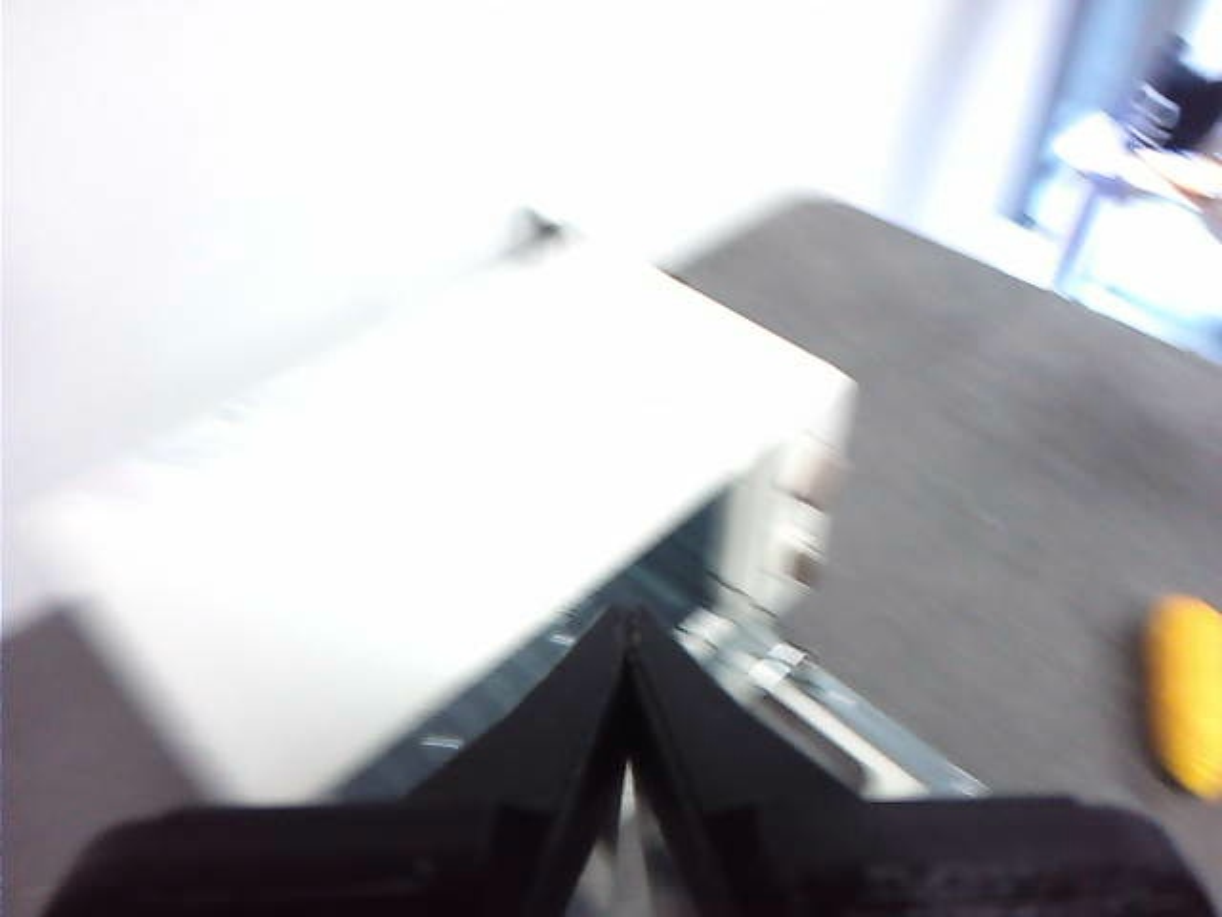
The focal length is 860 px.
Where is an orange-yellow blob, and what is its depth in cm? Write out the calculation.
Pixel: (1188, 690)
Opposite edges: (1179, 595), (1179, 788)
Apparent size = 788 - 595 = 193 px
Physical size ≈ 12.8 cm
Depth = focal length * physical size / apparent size = 860 * 12.8 / 193 = 57.0 cm
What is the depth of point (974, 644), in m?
0.593
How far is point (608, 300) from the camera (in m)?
0.529
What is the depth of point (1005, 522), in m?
0.672
